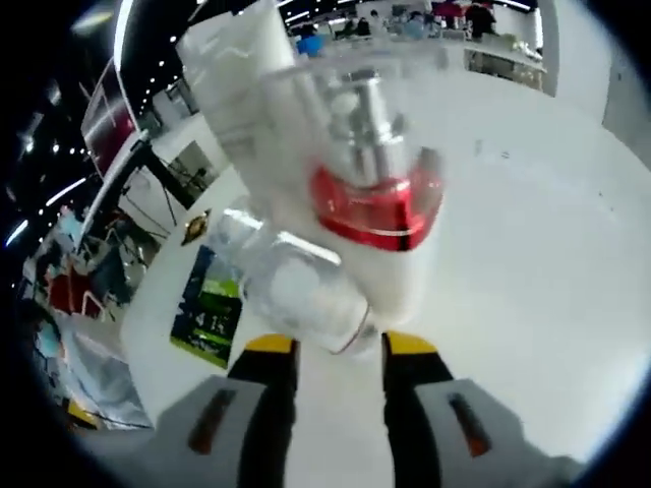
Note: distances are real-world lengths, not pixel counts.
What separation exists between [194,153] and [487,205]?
2.010 metres

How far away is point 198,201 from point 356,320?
408mm

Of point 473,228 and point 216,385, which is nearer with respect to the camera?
point 216,385

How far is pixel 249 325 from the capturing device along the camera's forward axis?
18.0 cm

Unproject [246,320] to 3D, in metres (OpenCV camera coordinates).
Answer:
(-0.090, 0.081, 0.183)

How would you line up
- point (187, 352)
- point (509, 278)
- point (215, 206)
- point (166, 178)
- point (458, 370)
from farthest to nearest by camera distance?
point (166, 178), point (215, 206), point (187, 352), point (509, 278), point (458, 370)

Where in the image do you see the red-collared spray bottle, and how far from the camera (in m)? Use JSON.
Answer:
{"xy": [371, 203], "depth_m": 0.053}

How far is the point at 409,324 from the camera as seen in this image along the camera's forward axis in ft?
0.482

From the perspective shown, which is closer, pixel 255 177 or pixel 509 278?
pixel 255 177

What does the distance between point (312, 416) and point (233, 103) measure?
7.67 inches

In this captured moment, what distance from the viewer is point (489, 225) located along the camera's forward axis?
171 millimetres

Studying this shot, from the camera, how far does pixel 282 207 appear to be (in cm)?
8.1

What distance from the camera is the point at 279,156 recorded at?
0.064m

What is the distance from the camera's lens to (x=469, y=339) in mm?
126

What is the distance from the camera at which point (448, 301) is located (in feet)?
0.485

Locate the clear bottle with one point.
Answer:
[295, 295]

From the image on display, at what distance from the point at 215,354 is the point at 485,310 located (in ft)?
0.830

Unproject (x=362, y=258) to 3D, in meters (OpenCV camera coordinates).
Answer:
(0.008, 0.007, 0.071)

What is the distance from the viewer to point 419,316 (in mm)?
148
